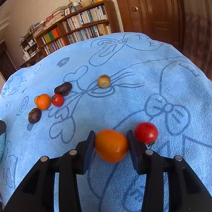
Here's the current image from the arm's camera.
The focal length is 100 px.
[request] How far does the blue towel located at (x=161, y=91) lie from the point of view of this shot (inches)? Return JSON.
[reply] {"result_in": 5.9}
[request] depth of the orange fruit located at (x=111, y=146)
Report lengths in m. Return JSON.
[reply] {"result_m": 0.095}
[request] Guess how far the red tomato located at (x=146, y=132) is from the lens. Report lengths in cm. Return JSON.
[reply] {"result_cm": 10.1}
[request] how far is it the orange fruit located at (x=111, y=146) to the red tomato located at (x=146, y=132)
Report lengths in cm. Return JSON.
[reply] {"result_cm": 4.1}
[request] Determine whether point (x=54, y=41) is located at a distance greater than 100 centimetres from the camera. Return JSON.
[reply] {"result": true}
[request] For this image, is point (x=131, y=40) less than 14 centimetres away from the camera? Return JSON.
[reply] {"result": false}
